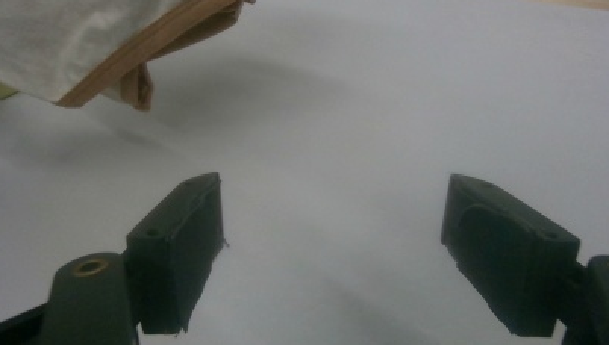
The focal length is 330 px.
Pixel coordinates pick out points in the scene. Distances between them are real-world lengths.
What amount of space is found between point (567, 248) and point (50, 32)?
23.3 centimetres

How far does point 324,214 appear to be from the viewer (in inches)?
6.99

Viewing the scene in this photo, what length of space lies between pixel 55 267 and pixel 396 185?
18.7 centimetres

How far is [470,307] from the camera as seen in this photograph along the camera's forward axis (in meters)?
0.138

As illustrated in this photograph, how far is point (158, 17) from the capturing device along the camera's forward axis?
162 mm

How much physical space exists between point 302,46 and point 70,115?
206 mm

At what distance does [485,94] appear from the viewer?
0.234 m

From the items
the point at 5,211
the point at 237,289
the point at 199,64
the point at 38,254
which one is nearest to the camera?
the point at 237,289

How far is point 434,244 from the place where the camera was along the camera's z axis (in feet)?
0.524

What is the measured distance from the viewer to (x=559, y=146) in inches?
7.66

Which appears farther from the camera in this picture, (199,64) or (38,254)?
(199,64)

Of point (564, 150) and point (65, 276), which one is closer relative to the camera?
point (65, 276)

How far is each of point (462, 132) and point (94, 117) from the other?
0.274 meters

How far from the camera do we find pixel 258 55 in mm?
303

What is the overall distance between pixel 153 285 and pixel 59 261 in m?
0.144

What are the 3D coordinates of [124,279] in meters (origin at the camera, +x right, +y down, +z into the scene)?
(-0.034, 0.020, 0.062)

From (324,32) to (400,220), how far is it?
0.734 feet

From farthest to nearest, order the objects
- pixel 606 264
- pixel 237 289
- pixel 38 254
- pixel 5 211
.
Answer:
1. pixel 5 211
2. pixel 38 254
3. pixel 237 289
4. pixel 606 264

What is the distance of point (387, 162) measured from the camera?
0.652 ft

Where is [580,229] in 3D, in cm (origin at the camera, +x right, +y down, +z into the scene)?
(13.3, 2.7, 15.8)

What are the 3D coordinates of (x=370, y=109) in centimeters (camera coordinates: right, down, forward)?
(4.7, -4.5, 23.4)

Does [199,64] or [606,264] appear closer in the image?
[606,264]

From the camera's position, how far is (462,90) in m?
0.240
